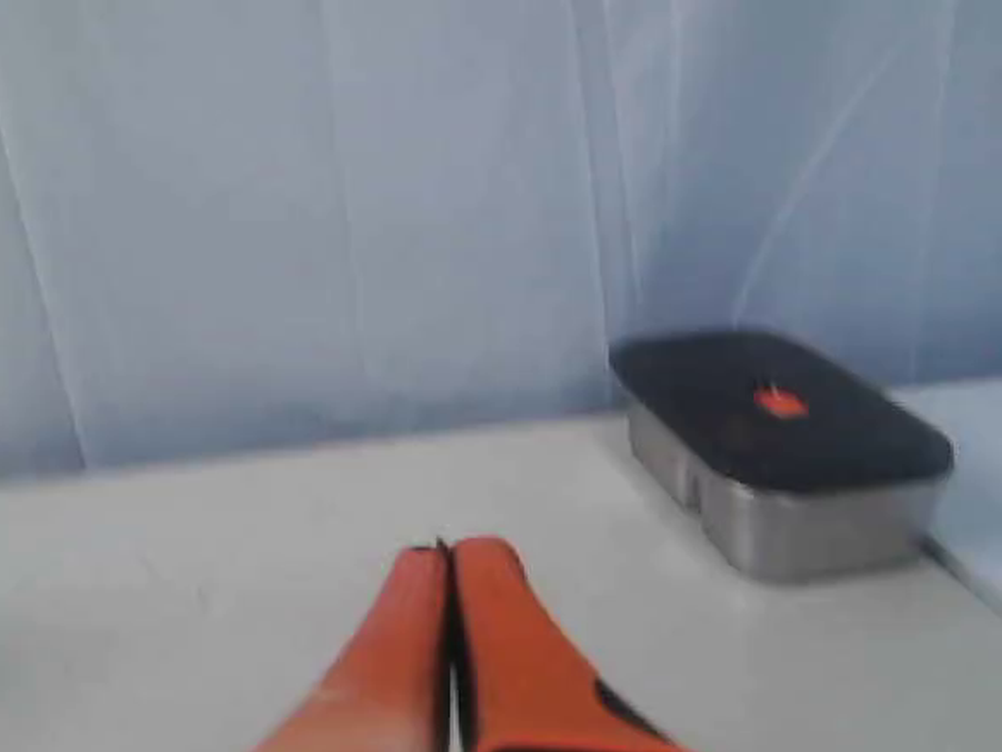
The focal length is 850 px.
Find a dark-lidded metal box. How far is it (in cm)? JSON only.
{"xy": [778, 449], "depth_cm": 51.0}
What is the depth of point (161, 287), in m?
0.699
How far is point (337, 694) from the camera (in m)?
0.080
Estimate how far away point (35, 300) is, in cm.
69.1
